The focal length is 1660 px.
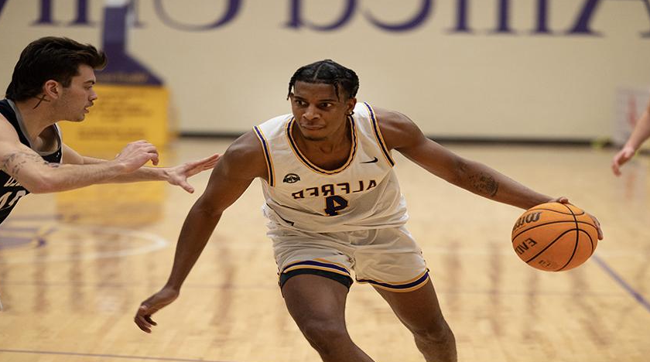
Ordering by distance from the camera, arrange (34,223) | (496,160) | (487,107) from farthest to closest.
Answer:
1. (487,107)
2. (496,160)
3. (34,223)

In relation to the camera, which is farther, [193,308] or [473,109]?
[473,109]

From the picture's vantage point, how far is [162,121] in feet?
95.4

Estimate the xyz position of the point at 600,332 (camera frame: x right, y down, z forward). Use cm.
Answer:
(171, 94, 1030)

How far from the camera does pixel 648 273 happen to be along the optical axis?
43.7 feet

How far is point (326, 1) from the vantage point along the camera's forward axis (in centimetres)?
3231

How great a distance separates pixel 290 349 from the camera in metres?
9.54

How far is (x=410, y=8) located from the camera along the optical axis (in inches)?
1276

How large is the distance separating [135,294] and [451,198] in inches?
380

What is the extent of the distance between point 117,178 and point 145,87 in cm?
2158

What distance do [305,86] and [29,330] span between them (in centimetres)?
397

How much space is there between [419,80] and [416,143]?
25.6 meters

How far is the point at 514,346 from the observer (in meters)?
9.77

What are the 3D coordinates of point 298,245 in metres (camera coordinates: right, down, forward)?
(-0.12, 0.29, 7.36)

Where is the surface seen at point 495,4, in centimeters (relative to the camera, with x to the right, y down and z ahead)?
(330, -342, 3216)

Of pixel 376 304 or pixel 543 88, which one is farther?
pixel 543 88

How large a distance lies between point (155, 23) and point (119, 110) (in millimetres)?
4134

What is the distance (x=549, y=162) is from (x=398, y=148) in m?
20.8

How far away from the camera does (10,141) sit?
21.3 ft

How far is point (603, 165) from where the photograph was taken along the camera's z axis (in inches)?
1074

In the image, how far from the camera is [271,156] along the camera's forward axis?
22.9 ft

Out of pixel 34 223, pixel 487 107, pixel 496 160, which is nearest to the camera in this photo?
pixel 34 223

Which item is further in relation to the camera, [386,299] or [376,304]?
[376,304]
